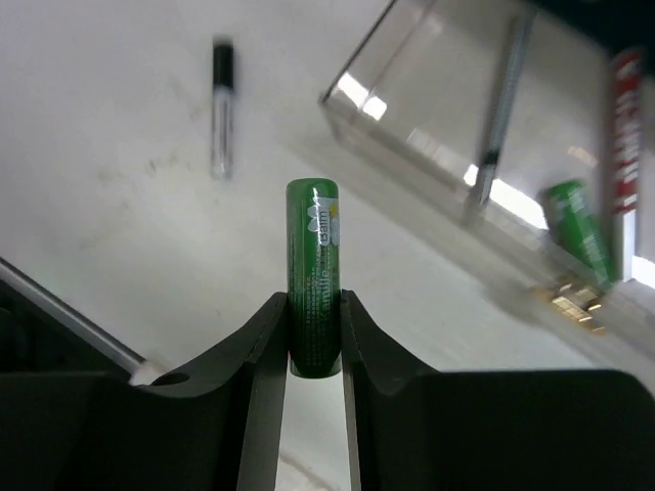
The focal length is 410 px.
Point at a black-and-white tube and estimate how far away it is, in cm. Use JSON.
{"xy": [222, 107], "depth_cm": 26.9}
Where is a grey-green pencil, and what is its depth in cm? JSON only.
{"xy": [498, 117], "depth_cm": 25.1}
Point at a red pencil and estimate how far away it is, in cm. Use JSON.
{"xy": [623, 134], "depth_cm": 24.2}
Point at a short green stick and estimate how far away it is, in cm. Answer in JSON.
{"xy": [312, 257], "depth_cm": 13.2}
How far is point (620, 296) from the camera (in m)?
0.239
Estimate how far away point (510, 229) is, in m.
0.248
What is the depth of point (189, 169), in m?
0.273
